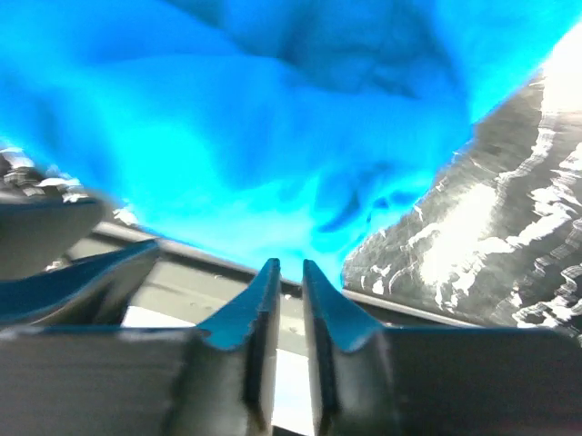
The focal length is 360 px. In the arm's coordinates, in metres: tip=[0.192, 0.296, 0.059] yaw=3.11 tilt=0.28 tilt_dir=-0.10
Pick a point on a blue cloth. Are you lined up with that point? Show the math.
Blue cloth: at (296, 123)
Where the gripper would land: (302, 232)
Gap right in the picture ≈ 0.002 m
Gap up in the picture ≈ 0.068 m
Picture right, in the arm's axes = (cos(yaw), sin(yaw)) = (cos(3.11), sin(3.11)) = (-1.000, 0.032)
Picture up, in the arm's axes = (-sin(yaw), cos(yaw)) = (-0.032, -1.000)
Move = gap right * picture right + gap up * picture up = 0.002 * (-1.000, 0.032) + 0.068 * (-0.032, -1.000) = (-0.004, -0.068) m
Target = tip + move = (0.192, 0.296) + (-0.004, -0.068) = (0.188, 0.228) m
Distance to move = sqrt((-0.004)^2 + (-0.068)^2) = 0.068 m
Lined up (within 0.02 m)? 0.068 >= 0.02, so no
